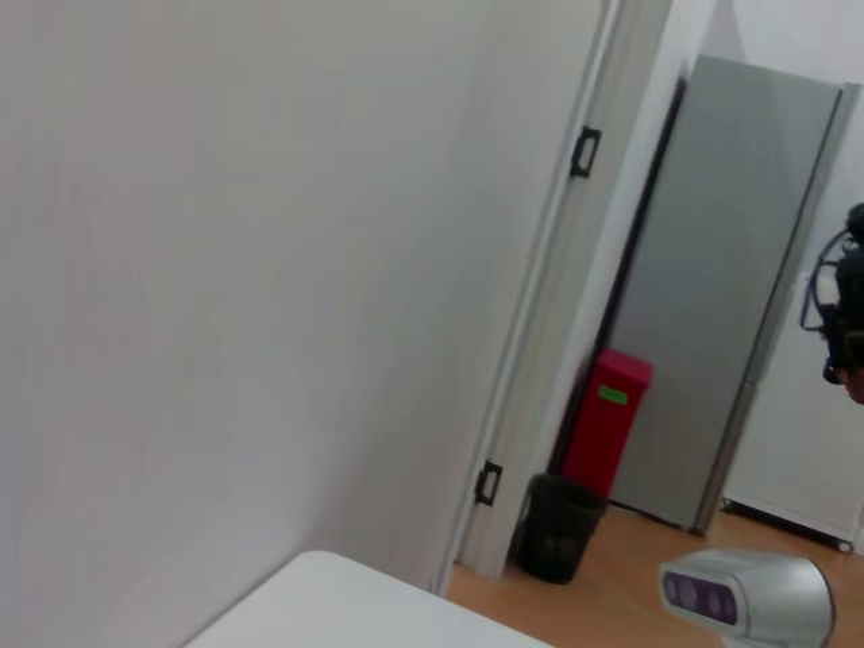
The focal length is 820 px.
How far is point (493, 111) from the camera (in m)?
0.877
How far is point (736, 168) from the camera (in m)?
2.867
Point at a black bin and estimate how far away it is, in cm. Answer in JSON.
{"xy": [556, 524], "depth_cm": 248.8}
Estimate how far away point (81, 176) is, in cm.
34.1
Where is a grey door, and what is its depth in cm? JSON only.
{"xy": [736, 270], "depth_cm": 293.5}
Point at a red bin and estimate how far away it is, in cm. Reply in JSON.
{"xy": [606, 420], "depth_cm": 283.7}
